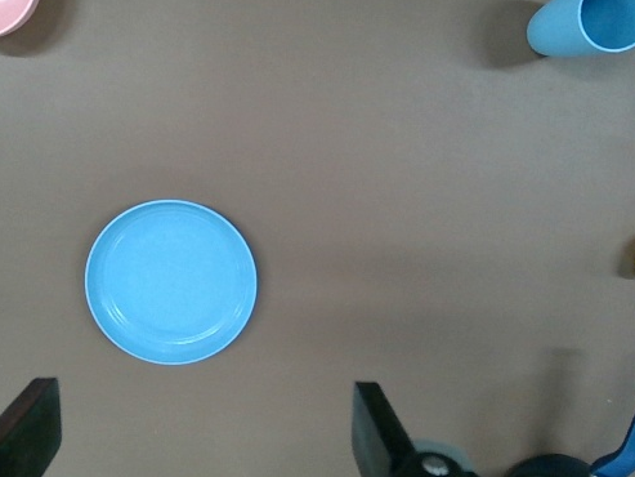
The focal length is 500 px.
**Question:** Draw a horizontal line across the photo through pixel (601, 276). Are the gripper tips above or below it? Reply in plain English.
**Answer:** In the photo, the gripper tips are below pixel (601, 276).

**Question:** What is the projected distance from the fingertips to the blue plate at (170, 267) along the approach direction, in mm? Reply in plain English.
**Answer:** Along where the gripper points, the separation between its tips and the blue plate at (170, 267) is 429 millimeters.

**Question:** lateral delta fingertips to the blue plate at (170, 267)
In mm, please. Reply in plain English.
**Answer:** Lining my fingers up with the blue plate at (170, 267) takes a sideways move of 73 millimeters to the left.

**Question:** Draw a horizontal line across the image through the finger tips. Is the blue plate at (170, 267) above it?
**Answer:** Yes.

